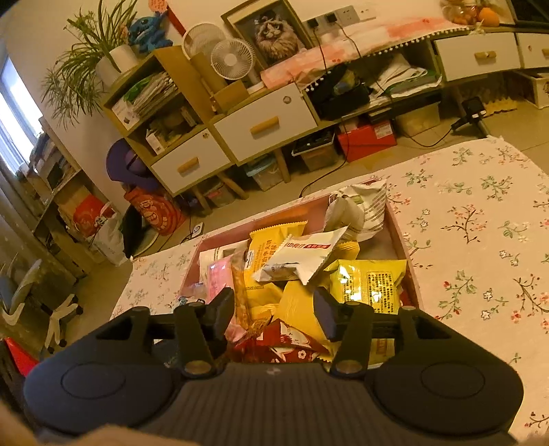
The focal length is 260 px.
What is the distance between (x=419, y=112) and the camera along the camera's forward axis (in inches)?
31.71

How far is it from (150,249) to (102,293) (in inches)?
20.60

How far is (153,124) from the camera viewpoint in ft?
3.36

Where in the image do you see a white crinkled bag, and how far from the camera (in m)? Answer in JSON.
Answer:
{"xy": [357, 206], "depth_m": 0.208}

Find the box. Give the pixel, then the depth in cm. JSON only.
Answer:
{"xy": [400, 240], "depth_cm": 18.8}

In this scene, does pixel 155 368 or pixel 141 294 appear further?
pixel 141 294

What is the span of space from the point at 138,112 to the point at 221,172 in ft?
1.56

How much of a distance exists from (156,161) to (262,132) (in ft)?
1.67

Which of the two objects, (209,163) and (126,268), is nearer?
(209,163)

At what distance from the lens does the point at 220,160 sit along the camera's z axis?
1.04 m

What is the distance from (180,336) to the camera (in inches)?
2.75

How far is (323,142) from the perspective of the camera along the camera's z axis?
92.7 centimetres

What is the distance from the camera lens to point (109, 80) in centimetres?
81.4

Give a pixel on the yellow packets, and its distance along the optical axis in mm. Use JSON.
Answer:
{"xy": [367, 285], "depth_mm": 158}

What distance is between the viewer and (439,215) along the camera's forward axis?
0.23m

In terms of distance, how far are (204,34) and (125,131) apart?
56.6 cm

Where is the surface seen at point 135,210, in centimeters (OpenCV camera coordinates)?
(-85.9, -15.0, 143.7)

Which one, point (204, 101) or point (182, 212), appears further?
point (182, 212)

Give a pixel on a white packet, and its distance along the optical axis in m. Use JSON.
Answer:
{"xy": [304, 256], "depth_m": 0.197}

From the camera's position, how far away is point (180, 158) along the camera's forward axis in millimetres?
1044

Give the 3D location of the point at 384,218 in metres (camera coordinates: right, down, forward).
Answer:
(0.117, -0.016, 0.249)
